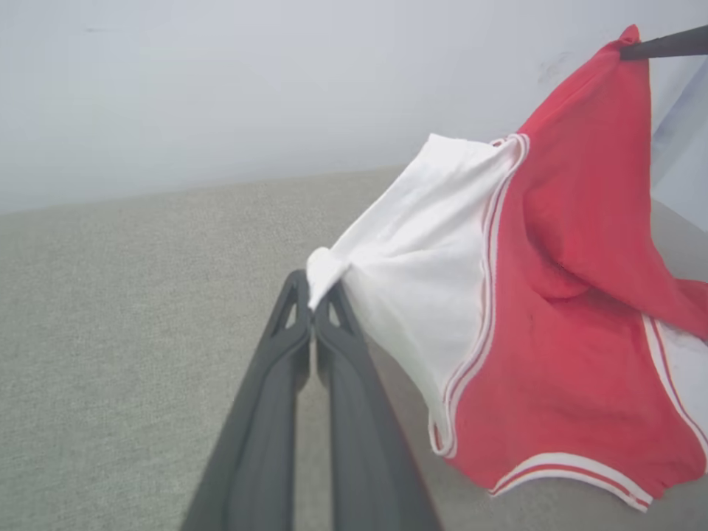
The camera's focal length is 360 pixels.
I need to know if point column 586, row 270 is closer than 74cm to the camera.
Answer: yes
I need to know if point column 600, row 181 is closer than 80cm to the camera.
Answer: yes
I need to know if point column 103, row 391 is closer than 60cm to the camera.
Answer: yes
I need to know if point column 49, row 278 is closer than 22cm to the camera.
Answer: no
I need to know if point column 656, row 361 is closer than 19cm to the camera.
Answer: no
I need to know if point column 405, row 143 is closer than 58cm to the camera.
Answer: no
